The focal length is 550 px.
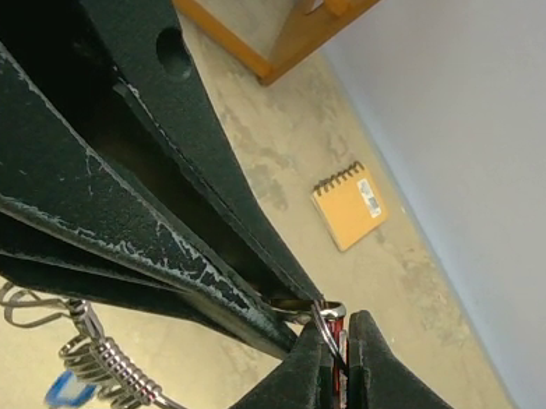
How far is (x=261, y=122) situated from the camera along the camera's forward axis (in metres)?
0.654

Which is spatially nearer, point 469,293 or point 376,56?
point 376,56

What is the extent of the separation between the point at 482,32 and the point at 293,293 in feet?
1.911

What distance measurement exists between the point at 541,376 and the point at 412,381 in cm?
80.6

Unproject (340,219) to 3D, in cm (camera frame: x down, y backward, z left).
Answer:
(1.9, -67.1, -8.3)

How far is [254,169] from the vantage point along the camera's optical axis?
629mm

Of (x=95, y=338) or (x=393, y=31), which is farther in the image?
(x=393, y=31)

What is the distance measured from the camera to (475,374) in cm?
75.3

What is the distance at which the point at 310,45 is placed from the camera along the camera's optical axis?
58.8cm

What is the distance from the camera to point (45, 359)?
0.457 m

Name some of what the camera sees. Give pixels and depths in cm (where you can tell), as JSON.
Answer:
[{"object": "blue tag", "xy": [64, 394]}, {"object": "small ring", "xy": [328, 311]}, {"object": "orange notebook", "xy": [351, 205], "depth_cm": 68.7}]

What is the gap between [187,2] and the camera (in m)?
0.611

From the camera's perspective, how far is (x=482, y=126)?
671 mm

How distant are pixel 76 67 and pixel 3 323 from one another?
15.97 inches

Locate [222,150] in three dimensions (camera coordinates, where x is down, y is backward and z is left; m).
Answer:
(-0.011, -0.121, 0.010)

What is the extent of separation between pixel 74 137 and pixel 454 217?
71.8cm

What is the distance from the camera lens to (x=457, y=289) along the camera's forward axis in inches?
30.79

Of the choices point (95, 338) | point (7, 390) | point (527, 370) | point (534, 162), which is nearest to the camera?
point (95, 338)
